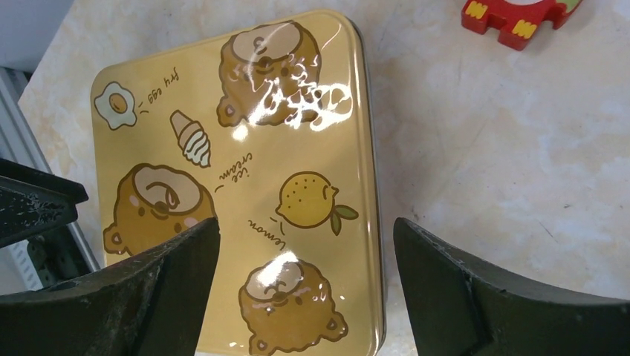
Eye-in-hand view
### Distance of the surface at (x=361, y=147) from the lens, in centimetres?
15.1 centimetres

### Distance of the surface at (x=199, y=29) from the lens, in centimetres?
25.8 centimetres

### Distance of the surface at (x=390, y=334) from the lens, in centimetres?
21.2 centimetres

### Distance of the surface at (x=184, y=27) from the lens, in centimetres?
26.4 centimetres

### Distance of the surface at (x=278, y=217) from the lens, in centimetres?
16.7 centimetres

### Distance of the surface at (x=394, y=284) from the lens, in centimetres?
20.8 centimetres

